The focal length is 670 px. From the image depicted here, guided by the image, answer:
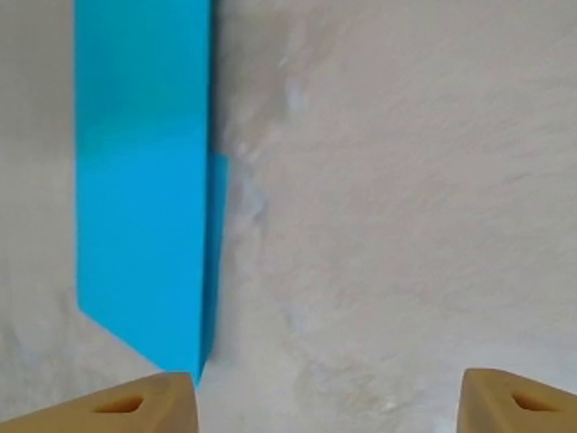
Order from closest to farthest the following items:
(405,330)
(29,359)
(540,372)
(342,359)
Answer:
(540,372) → (405,330) → (342,359) → (29,359)

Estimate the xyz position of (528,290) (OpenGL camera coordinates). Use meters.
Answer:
(0.064, -0.020, -0.177)

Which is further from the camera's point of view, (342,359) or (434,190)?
(342,359)

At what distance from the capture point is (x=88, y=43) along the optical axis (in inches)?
11.57

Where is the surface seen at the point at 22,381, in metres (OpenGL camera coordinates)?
(-0.155, -0.096, -0.407)

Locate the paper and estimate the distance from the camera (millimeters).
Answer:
[146,98], 273 millimeters

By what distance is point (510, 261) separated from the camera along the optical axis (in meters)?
0.18

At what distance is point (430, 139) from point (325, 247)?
56 millimetres

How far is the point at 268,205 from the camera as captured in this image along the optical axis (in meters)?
0.24

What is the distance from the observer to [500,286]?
0.600 ft

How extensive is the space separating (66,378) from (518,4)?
0.996 feet

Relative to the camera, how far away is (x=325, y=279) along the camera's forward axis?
0.744 feet

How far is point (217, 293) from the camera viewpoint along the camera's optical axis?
0.877 feet

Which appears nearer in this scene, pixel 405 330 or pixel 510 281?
pixel 510 281

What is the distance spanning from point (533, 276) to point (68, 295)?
24.9cm

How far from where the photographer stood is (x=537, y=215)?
0.561 feet

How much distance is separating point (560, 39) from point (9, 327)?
35.6cm

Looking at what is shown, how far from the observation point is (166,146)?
0.27 m
